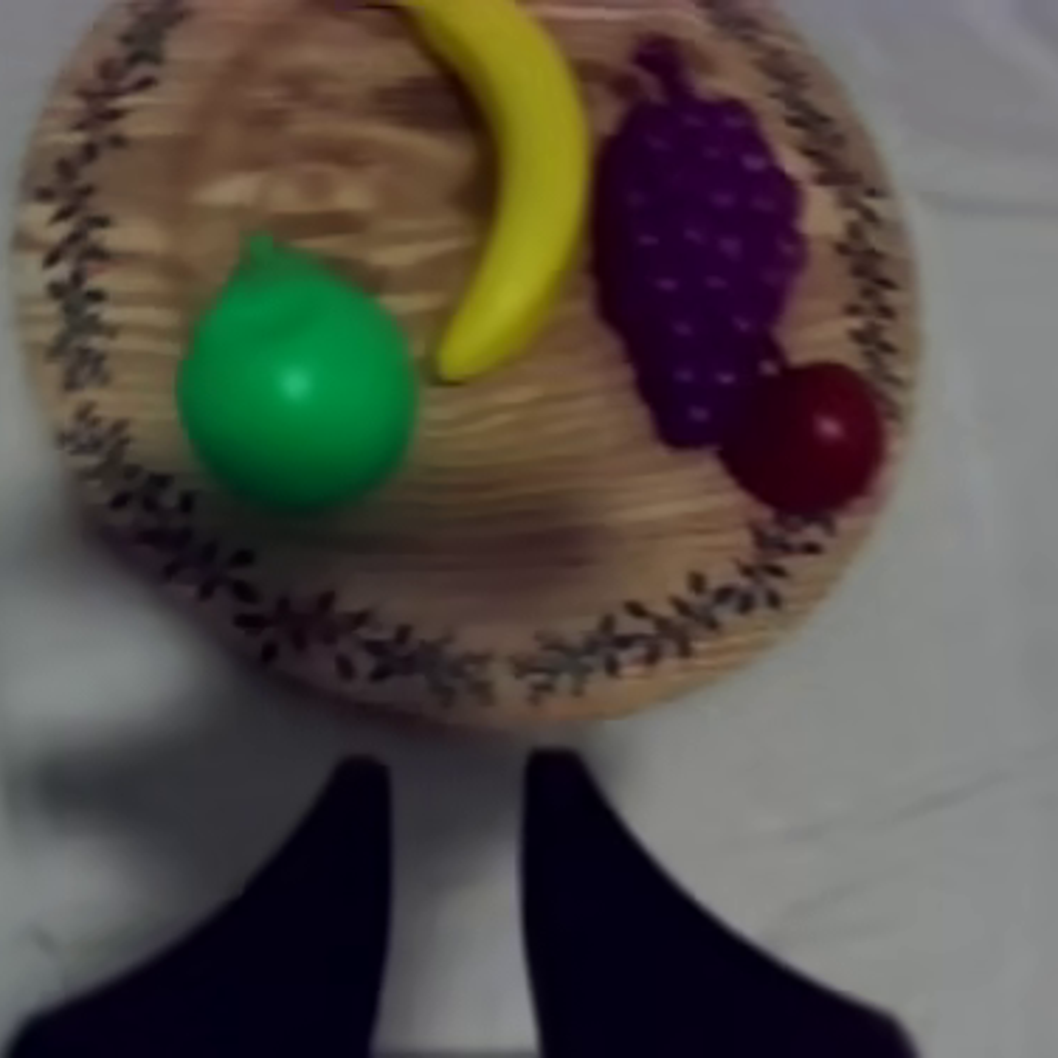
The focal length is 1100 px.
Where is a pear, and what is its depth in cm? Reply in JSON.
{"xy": [296, 392], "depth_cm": 26.2}
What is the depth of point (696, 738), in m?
0.336
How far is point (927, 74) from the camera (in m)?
0.391
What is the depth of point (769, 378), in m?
0.318
